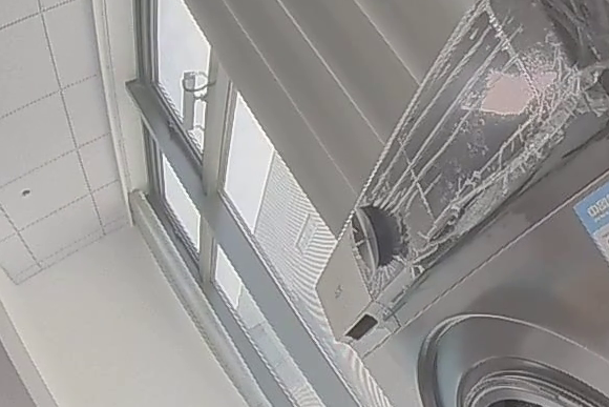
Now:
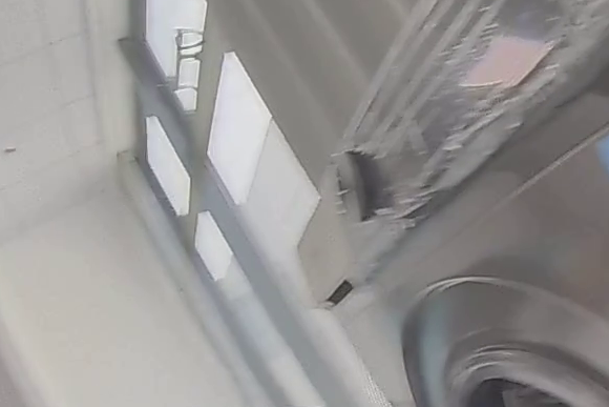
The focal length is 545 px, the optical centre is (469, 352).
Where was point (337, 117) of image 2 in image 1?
[347, 161]
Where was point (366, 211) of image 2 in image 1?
[383, 258]
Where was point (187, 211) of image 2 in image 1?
[201, 246]
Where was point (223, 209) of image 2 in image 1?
[238, 243]
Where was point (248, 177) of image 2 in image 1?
[257, 210]
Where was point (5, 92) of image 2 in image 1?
[20, 136]
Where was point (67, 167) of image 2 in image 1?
[83, 207]
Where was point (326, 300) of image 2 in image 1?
[346, 333]
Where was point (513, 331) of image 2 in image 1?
[518, 358]
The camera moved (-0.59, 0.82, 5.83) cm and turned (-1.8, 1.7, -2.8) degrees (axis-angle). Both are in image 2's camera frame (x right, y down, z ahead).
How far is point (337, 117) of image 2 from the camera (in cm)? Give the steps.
Match in image 1: (347, 161)
Lens distortion: too large to triangulate
Depth by eye ≈ 116.3 cm
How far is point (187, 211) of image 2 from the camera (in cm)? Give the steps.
Match in image 1: (201, 246)
Lens distortion: too large to triangulate
Depth by eye ≈ 350.1 cm
